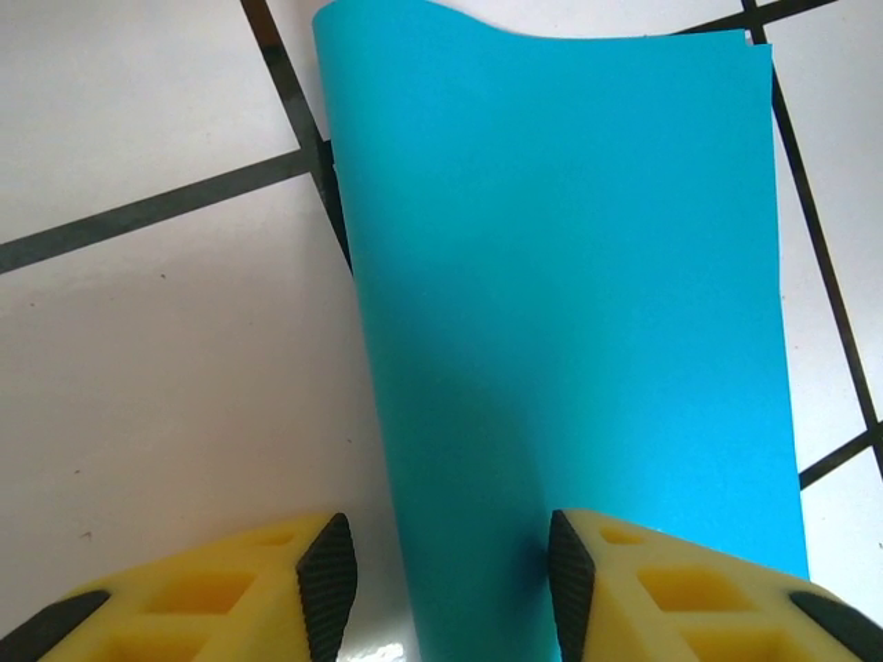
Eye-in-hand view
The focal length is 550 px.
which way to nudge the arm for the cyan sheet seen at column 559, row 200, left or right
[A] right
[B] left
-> [A]
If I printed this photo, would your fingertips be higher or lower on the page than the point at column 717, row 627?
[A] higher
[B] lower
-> [A]
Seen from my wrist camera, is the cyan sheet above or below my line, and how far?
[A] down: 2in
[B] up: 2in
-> [B]
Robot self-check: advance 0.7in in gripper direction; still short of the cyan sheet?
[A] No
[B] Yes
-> [B]
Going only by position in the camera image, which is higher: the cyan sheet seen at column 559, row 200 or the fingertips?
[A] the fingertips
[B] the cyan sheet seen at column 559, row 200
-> [B]
